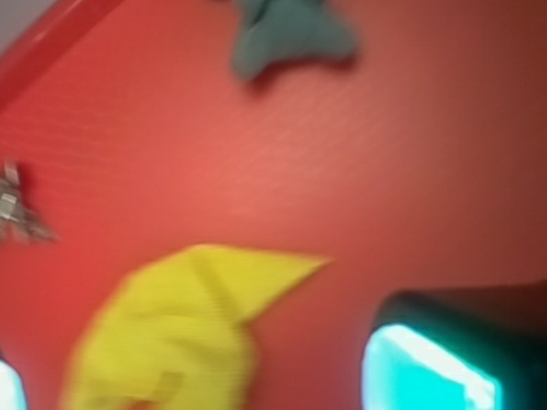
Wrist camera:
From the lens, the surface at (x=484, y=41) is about eight inches away.
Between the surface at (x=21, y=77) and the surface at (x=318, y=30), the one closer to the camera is the surface at (x=318, y=30).
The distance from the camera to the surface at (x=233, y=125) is nine inches.
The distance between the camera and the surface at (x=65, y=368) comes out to nine inches.
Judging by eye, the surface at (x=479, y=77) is eight inches from the camera.
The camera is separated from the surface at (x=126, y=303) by nine inches.
